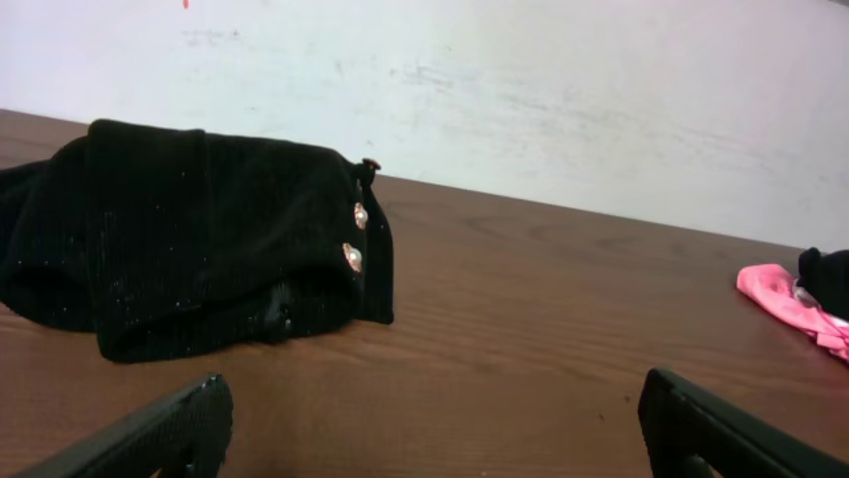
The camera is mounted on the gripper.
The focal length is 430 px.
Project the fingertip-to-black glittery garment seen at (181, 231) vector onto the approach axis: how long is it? 21.1 cm
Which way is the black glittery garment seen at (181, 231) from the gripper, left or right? Left
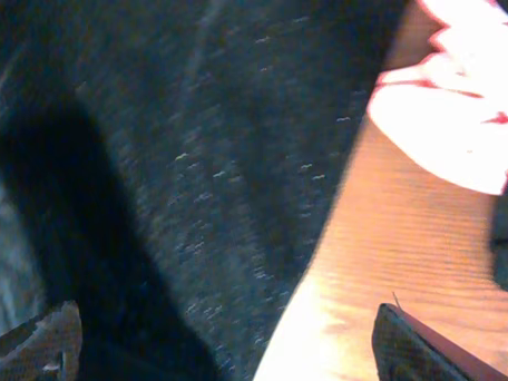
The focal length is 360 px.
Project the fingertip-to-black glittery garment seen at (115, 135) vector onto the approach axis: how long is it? 26.9 cm
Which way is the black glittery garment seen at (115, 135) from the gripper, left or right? Left
